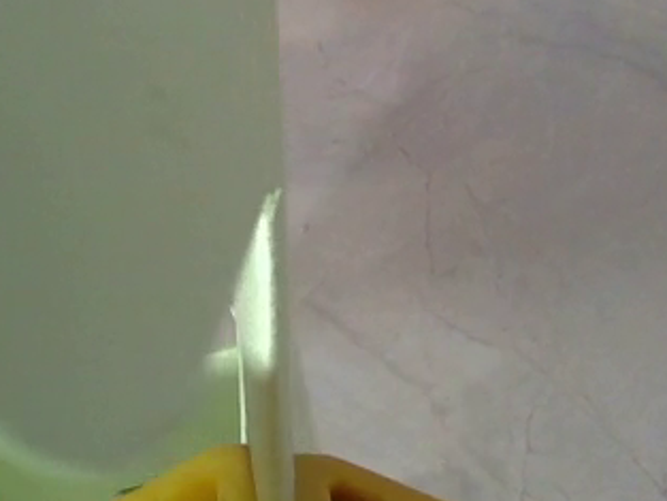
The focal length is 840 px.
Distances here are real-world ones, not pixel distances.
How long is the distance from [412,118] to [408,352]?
0.142 metres

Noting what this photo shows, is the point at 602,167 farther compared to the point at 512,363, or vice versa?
the point at 602,167

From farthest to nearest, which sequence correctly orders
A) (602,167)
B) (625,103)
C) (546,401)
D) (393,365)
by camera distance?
(625,103) → (602,167) → (393,365) → (546,401)

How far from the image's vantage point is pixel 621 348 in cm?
29.4

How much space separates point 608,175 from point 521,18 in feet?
0.456

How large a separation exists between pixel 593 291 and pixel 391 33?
0.218m

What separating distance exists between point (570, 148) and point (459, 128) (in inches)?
2.03

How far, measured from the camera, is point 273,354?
0.234ft

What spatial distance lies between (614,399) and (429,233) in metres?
0.102

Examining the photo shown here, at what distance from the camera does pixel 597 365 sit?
0.291 meters

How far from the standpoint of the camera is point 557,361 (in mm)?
295

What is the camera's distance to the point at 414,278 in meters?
0.333

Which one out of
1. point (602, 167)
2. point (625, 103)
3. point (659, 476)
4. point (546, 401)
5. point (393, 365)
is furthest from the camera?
point (625, 103)

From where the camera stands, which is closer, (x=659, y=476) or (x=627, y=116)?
(x=659, y=476)

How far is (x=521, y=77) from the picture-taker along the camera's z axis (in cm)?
41.6

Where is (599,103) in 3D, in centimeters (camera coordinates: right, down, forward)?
(12.2, -6.8, 39.0)

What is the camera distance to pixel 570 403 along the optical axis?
0.282 meters

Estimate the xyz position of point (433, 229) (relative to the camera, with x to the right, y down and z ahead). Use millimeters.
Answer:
(41, -9, 351)

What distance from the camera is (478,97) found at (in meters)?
0.411

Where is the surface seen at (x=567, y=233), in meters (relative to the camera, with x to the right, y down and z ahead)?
(0.091, -0.007, 0.335)

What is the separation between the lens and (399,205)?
36.5 centimetres

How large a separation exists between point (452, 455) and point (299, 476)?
0.657 ft
